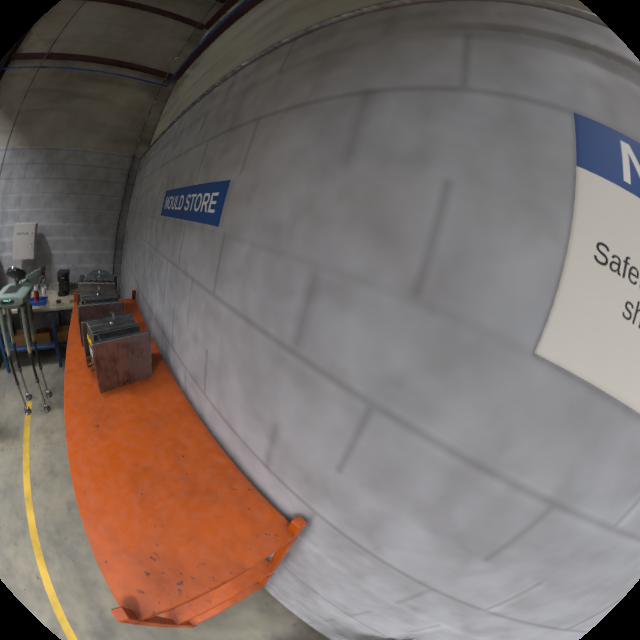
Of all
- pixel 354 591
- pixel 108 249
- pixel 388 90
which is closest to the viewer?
pixel 388 90

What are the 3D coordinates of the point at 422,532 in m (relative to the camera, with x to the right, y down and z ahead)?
(0.210, 0.436, 0.346)

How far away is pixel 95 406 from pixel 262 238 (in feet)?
3.209

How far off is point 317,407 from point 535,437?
1.364 feet

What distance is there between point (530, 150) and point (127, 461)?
1.260m

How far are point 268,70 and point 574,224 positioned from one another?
39.57 inches

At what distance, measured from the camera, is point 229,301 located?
0.689 metres

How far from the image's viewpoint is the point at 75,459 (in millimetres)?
442

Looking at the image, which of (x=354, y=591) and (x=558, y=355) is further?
(x=354, y=591)

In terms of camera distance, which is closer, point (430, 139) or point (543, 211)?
point (543, 211)

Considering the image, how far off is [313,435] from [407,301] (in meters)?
0.355

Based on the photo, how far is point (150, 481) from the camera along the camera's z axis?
1.785 ft

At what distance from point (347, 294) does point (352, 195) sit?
0.185 meters

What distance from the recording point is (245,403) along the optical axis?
26.66 inches

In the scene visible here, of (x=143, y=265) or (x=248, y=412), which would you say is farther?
(x=143, y=265)

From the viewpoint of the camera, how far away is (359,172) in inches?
15.70

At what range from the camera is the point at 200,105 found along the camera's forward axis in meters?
0.941

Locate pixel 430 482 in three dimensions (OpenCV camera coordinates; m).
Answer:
(0.196, 0.289, 0.345)

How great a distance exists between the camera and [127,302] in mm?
1671

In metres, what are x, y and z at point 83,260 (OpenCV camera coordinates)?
(-3.339, -0.840, 2.296)

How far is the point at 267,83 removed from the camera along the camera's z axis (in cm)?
55.9

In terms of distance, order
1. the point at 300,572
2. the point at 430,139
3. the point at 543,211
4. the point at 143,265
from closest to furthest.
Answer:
the point at 543,211 → the point at 430,139 → the point at 300,572 → the point at 143,265

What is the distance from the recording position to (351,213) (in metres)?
0.418
